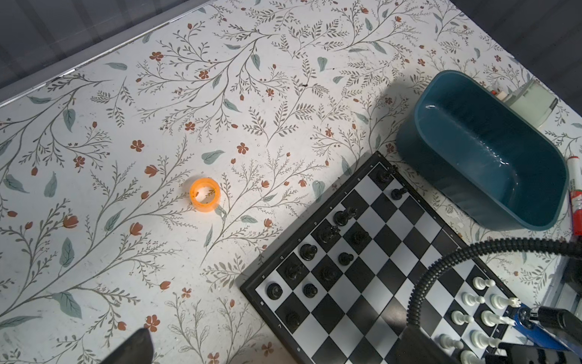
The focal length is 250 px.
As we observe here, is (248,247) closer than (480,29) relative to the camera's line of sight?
Yes

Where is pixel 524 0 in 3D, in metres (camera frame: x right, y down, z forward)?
(0.488, -0.355, 0.585)

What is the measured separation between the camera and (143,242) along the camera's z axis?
295 mm

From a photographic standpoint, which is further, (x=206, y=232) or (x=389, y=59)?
(x=389, y=59)

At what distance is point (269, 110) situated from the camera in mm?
405

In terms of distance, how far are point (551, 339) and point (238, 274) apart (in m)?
0.445

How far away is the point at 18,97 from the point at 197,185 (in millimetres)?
268

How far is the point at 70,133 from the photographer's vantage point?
1.047ft

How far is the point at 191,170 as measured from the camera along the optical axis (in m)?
0.341

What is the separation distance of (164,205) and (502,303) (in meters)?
0.465

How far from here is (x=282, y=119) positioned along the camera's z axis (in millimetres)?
404

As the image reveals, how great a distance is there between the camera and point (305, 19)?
19.37 inches

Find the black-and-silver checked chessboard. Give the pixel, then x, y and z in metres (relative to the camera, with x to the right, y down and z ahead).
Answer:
(375,283), at (0.109, 0.124, 0.329)

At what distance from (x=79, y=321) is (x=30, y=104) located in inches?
10.73

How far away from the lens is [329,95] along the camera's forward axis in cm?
44.3

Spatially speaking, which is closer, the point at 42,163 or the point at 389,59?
the point at 42,163

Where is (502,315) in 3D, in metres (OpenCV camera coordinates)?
(0.291, 0.173, 0.358)

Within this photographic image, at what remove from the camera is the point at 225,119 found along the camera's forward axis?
38.1 cm
